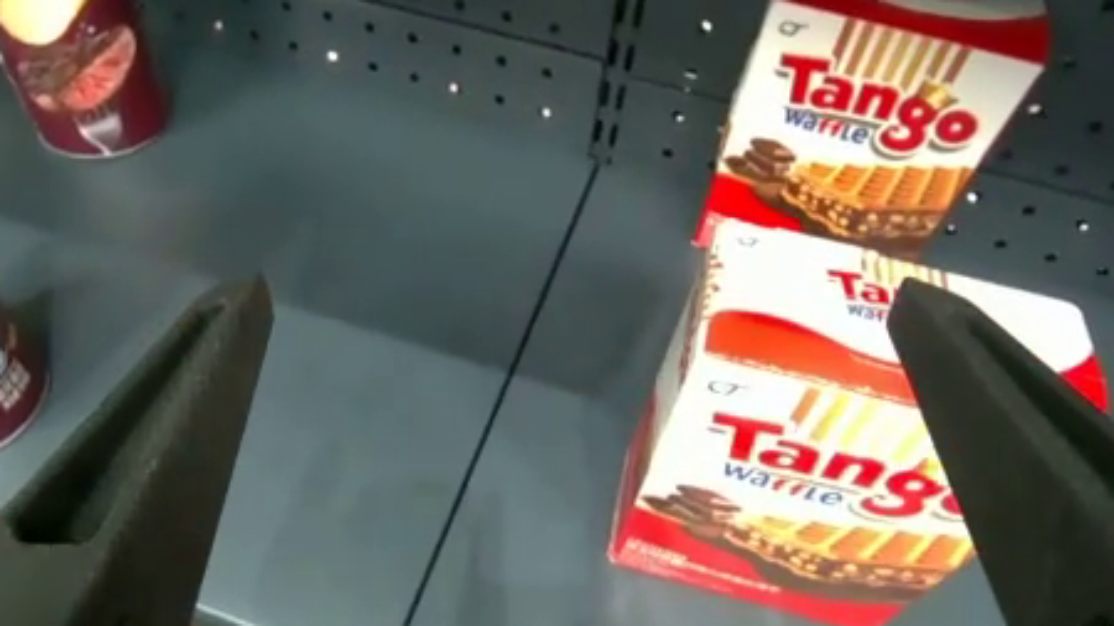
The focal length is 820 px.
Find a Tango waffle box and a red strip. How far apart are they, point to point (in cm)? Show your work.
Tango waffle box: pixel (897, 50), depth ≈ 30.0 cm
Red strip: pixel (1013, 38), depth ≈ 29.2 cm
Difference in the image plane ≈ 3.9 cm
Depth difference = 30.0 − 29.2 = 0.8 cm
Distance = √(difference in the image plane² + depth difference²) = √(3.9² + 0.8²) = 4.0 cm
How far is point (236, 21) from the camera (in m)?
0.459
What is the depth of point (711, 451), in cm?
22.6
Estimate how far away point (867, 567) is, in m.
0.255
